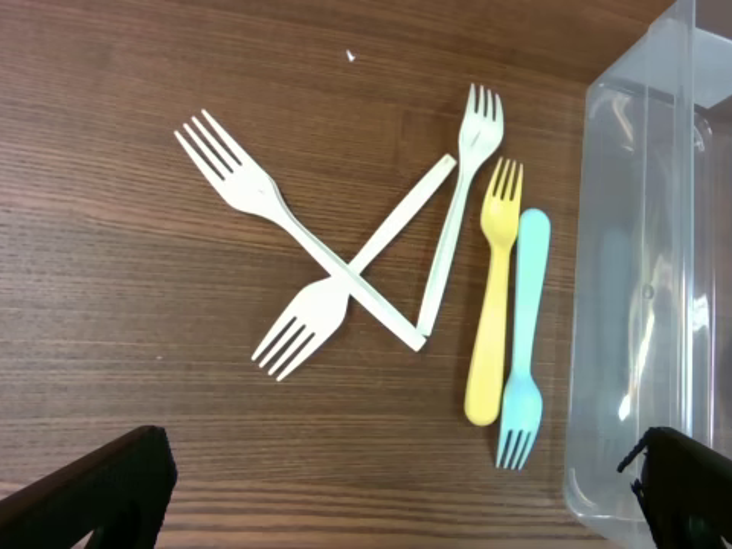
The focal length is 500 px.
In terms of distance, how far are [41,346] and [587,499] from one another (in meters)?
0.30

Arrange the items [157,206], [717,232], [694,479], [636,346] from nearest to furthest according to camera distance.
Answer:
1. [694,479]
2. [636,346]
3. [157,206]
4. [717,232]

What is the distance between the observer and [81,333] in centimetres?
24.9

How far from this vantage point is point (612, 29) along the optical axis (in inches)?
13.90

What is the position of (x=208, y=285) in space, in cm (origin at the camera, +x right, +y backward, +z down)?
(-8.1, -26.4, 0.6)

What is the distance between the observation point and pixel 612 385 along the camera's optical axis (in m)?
0.28

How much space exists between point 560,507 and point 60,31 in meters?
0.38

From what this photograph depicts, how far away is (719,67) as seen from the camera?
0.30m

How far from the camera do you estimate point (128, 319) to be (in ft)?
0.83

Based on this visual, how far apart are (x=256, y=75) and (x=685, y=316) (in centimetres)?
25.9

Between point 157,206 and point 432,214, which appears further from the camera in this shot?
point 432,214

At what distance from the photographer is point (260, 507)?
25.1 centimetres

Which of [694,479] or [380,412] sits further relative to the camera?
[380,412]

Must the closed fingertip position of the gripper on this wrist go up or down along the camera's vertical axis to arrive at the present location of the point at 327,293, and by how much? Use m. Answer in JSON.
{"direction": "up", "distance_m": 0.024}

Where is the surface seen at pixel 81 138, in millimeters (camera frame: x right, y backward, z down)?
(-145, -265, -70)

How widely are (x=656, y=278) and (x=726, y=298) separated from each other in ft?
0.49

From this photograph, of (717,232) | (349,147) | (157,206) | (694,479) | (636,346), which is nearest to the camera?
(694,479)

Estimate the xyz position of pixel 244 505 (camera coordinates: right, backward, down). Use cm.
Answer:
(-5.9, -25.0, 11.4)

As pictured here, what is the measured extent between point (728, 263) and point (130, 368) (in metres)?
0.39

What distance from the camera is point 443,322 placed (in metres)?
0.29

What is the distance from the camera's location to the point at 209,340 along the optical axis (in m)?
0.26

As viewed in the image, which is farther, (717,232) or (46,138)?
(717,232)

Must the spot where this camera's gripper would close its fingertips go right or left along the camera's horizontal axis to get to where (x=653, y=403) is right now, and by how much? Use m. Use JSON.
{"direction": "right", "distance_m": 0.131}

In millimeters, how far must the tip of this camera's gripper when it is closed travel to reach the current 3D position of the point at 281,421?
177

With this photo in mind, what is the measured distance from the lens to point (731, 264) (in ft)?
1.11

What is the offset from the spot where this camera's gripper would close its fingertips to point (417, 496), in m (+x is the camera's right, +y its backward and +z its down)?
(0.021, -0.172, 0.087)

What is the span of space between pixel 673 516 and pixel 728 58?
331 mm
